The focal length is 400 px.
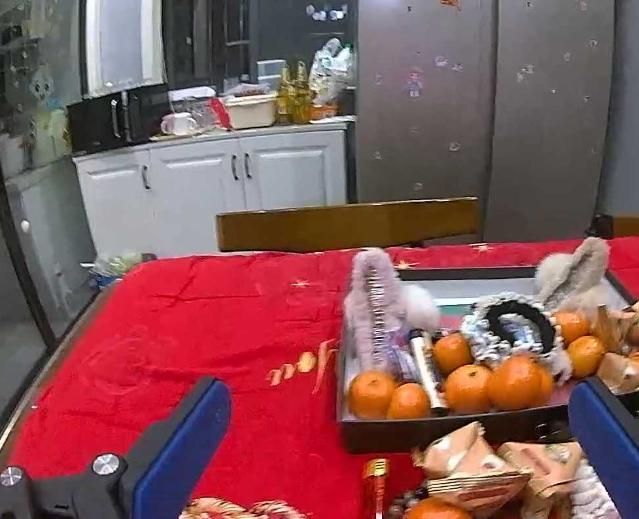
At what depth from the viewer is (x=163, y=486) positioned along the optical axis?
73 millimetres

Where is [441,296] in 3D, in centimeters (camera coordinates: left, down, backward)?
(-13.4, 4.1, -42.7)

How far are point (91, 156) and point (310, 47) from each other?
1.182 meters

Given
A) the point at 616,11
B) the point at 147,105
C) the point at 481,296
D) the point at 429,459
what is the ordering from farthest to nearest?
1. the point at 147,105
2. the point at 616,11
3. the point at 481,296
4. the point at 429,459

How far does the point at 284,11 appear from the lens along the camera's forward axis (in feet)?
5.725

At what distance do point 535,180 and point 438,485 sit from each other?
1277 millimetres

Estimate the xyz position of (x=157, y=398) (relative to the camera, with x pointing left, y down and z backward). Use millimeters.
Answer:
(155, 125, -335)

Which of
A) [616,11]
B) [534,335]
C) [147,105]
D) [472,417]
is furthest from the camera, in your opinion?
[147,105]

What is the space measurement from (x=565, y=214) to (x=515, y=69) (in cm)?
56.4

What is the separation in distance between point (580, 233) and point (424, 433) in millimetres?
1386

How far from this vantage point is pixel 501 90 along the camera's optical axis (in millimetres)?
1091

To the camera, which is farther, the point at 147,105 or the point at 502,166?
the point at 147,105

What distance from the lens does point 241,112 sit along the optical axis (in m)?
1.644

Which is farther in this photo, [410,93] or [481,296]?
[410,93]

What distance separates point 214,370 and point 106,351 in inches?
5.67

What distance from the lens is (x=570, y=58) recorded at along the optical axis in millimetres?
1009

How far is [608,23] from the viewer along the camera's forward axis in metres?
0.928

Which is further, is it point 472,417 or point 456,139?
point 456,139

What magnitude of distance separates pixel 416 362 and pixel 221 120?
5.476 ft

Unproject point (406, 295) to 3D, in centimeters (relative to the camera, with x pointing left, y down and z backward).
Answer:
(-7.8, 3.3, -35.7)

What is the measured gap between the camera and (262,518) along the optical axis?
0.227 meters

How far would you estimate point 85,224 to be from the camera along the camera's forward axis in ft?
6.211

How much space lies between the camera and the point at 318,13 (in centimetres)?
173.0
